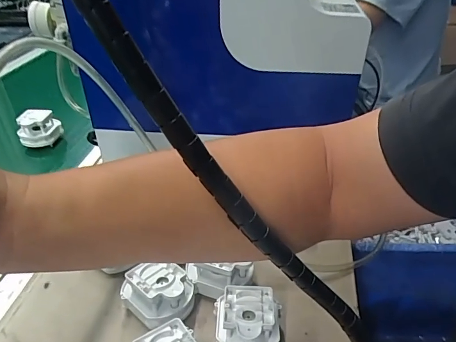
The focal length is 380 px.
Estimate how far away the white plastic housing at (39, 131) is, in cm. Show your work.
Edges: (16, 130), (63, 130)
Real size ≈ 7.8 cm
Size in the image = 63 - 16 = 47 px
Distance = focal length × real size / size in the image = 380 × 7.8 / 47 = 63.1 cm
